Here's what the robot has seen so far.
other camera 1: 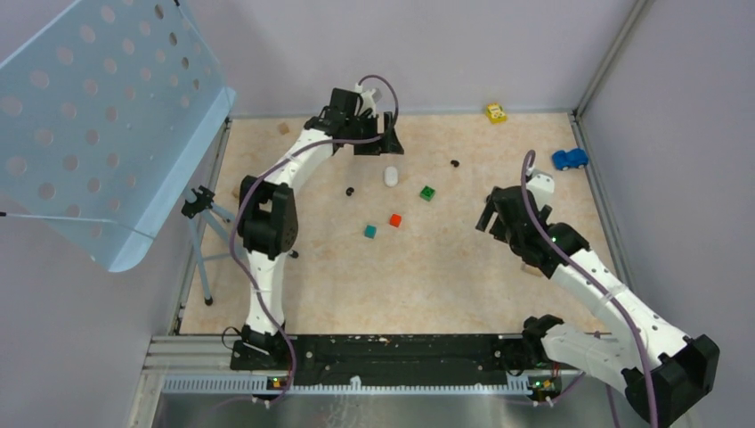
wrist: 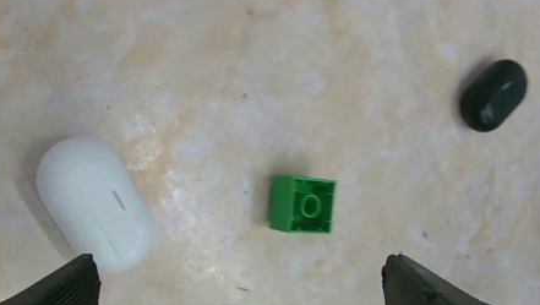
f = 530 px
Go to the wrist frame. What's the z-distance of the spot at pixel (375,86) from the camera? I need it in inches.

Estimated at 14.2 inches.

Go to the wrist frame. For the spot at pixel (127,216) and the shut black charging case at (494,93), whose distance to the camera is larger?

Probably the shut black charging case at (494,93).

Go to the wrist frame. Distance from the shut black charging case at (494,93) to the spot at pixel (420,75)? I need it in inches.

2.3 inches

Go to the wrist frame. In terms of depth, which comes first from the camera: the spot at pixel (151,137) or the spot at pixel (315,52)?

The spot at pixel (151,137) sits closer.

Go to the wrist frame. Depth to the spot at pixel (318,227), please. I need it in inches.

Depth: 12.3 inches.

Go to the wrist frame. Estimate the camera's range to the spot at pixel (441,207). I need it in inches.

Approximately 15.8 inches.

